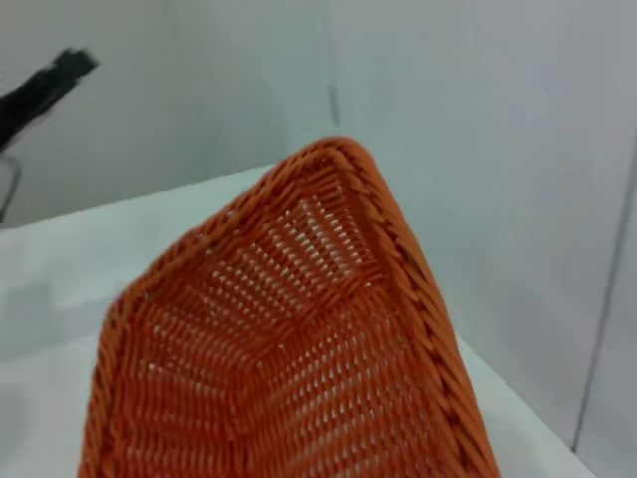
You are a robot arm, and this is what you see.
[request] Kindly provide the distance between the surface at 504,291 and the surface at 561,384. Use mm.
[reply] 75 millimetres
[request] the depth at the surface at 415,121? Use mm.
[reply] 478 millimetres
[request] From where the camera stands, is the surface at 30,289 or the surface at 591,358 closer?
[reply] The surface at 591,358
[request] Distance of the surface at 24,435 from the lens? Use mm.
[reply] 512 millimetres
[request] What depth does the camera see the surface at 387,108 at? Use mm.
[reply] 511 millimetres
